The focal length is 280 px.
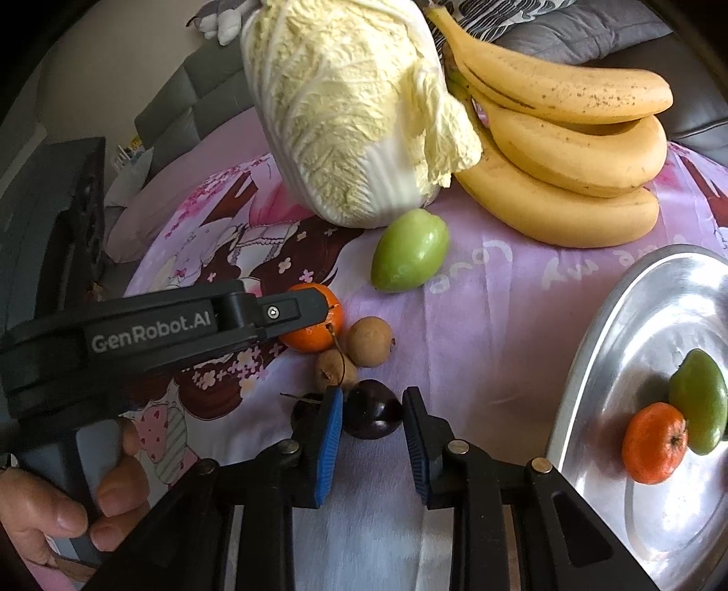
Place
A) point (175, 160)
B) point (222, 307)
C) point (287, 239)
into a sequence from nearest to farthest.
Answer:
1. point (222, 307)
2. point (287, 239)
3. point (175, 160)

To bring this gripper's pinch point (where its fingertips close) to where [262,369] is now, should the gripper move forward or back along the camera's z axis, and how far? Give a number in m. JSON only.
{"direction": "forward", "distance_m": 0.049}

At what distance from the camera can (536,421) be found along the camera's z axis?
0.107 m

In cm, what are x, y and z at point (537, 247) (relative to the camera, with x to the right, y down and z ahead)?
(10.2, -4.4, 14.3)

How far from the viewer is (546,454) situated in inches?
3.01

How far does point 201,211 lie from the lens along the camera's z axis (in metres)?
0.342

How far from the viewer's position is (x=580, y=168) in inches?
3.90

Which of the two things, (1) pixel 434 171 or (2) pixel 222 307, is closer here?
(2) pixel 222 307

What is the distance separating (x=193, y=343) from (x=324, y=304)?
8.1cm

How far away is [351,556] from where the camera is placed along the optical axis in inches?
4.12

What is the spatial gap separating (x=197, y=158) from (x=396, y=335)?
100.0 cm

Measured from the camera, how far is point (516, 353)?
0.124 metres

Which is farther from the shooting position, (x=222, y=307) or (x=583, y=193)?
(x=583, y=193)

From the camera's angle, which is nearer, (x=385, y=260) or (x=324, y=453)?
(x=324, y=453)

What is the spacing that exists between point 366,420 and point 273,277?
0.471 feet

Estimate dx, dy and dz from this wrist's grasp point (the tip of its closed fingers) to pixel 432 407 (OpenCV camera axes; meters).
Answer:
(0.030, 0.006, 0.000)

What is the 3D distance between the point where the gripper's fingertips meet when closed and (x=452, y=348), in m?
0.048

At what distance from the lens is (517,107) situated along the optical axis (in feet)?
0.337

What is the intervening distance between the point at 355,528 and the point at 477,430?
7.9 centimetres

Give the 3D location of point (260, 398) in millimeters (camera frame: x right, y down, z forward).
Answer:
(-71, 51, 169)

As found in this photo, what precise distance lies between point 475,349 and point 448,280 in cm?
4.5

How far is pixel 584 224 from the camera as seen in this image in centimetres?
12.0

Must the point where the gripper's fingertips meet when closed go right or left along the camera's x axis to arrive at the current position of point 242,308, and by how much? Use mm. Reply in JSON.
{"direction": "left", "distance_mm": 40}

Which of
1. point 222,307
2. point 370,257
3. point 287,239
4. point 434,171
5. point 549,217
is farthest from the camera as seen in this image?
point 287,239

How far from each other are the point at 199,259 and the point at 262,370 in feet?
0.582

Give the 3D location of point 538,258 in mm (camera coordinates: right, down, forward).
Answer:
(100, -37, 140)

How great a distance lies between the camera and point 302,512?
0.125 metres
